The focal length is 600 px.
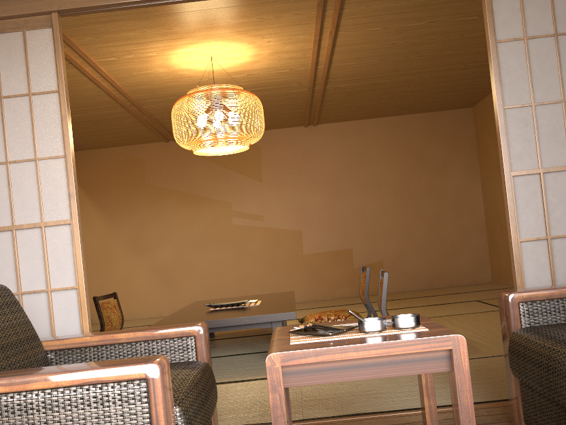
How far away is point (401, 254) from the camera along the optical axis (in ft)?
28.1

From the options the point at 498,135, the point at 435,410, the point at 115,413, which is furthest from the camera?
the point at 498,135

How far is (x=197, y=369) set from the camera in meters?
2.00

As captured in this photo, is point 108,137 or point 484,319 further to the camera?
point 108,137

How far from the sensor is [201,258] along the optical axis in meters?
8.59

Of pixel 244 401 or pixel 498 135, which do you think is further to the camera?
pixel 244 401

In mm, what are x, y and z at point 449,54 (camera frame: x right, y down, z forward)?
(1622, -1540, 5970)

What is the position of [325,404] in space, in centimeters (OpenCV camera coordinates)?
(21, 94, 291)

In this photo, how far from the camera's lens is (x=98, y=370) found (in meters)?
1.48

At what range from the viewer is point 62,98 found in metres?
2.71

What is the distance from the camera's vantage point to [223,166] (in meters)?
8.67

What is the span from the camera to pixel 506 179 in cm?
266

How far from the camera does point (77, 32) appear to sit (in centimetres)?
444

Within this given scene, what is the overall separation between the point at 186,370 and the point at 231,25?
3287 mm

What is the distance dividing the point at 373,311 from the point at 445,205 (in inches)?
150

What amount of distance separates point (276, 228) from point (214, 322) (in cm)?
466

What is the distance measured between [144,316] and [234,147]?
396cm

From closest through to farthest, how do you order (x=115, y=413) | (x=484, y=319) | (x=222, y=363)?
(x=115, y=413), (x=222, y=363), (x=484, y=319)

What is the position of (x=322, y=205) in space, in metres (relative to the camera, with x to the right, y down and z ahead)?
(0.56, -0.10, 8.61)

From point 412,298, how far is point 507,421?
515cm

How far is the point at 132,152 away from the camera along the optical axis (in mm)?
8700

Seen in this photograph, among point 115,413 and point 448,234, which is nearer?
point 115,413

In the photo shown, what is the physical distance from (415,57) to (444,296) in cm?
299
